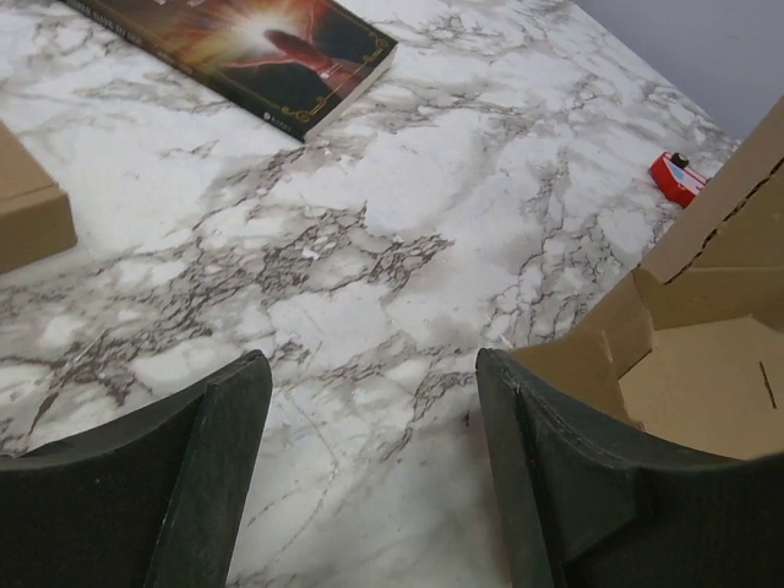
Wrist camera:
- To back the gripper away from the book at <289, 60> along the image's horizontal axis, should it move left or right? Answer in JSON.
- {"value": "right"}
- Along the horizontal axis, does the plain brown cardboard box at <37, 223> sit right of the gripper? Answer in JSON.
- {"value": false}
- Is the book at <289, 60> located up or down from the plain brown cardboard box at <37, 223>, as seen in the picture? Answer in JSON.
- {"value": "up"}
- Which way does the plain brown cardboard box at <37, 223> need to move relative to the camera to reach the book at <289, 60>, farther or closer? Answer in JSON.
- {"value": "farther"}
